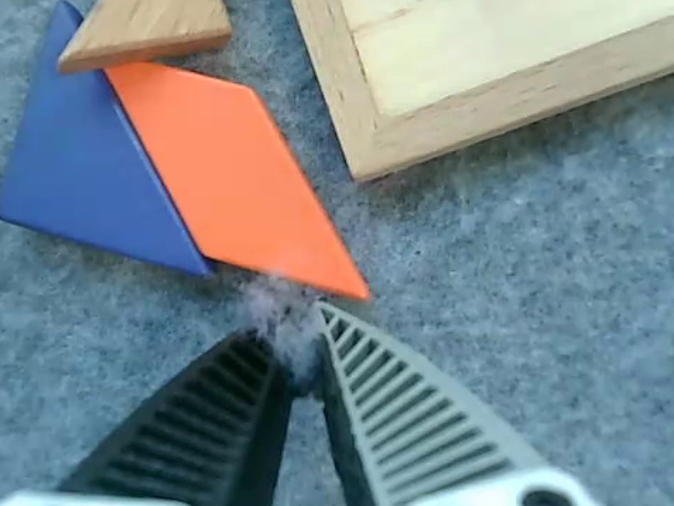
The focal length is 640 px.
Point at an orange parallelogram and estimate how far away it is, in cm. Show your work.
Pixel: (250, 208)
Edges: (181, 214), (291, 152)
Size in the image = √((291 - 181)² + (214 - 152)²) = 126 px
Real size ≈ 2.5 cm
Depth = focal length × real size / size in the image = 640 × 2.5 / 126 = 12.7 cm
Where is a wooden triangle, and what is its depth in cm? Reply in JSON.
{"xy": [163, 7], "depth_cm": 12.6}
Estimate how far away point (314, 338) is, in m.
0.12
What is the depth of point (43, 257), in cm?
14.0
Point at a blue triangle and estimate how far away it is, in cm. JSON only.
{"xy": [81, 183], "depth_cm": 12.9}
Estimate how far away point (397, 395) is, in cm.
9.3
